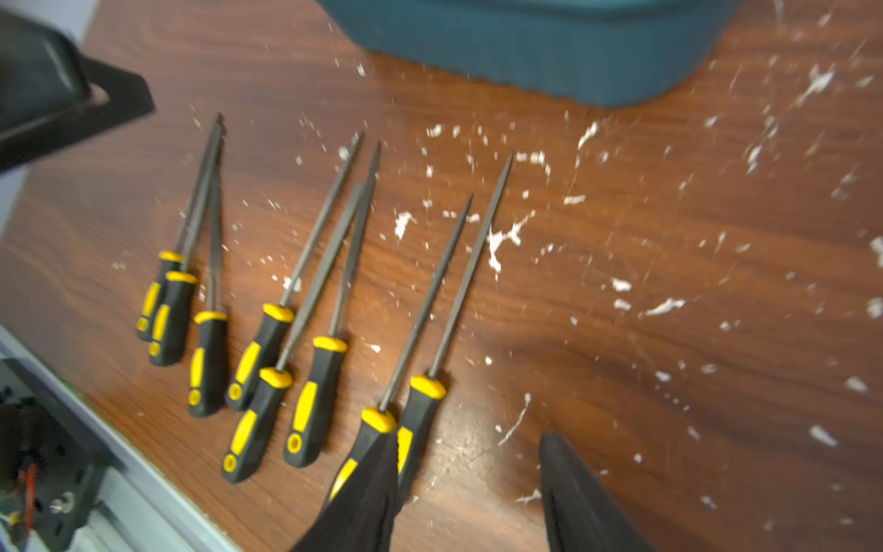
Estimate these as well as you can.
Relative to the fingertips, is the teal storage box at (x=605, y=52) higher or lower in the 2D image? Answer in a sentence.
In the 2D image, the teal storage box at (x=605, y=52) appears higher than the fingertips.
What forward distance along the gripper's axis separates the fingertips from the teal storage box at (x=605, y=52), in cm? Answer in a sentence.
Along the tool axis, the teal storage box at (x=605, y=52) sits beyond the tool tip by 8.8 cm.
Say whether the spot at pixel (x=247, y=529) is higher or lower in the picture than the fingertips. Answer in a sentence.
The spot at pixel (x=247, y=529) is lower in the picture.
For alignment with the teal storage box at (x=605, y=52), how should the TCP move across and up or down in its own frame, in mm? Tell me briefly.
Shift 57 mm to the right and 107 mm up.
